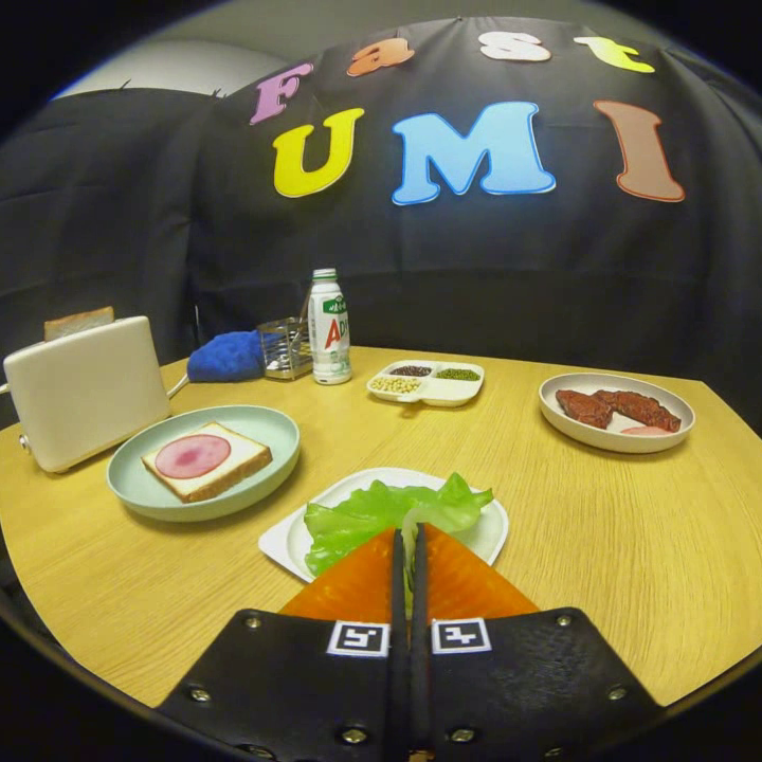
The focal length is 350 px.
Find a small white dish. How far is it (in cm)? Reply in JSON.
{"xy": [447, 393], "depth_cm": 46.4}
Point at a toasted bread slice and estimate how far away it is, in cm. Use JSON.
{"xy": [249, 458], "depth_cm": 29.5}
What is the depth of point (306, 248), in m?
0.84
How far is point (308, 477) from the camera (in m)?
0.31
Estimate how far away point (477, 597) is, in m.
0.09
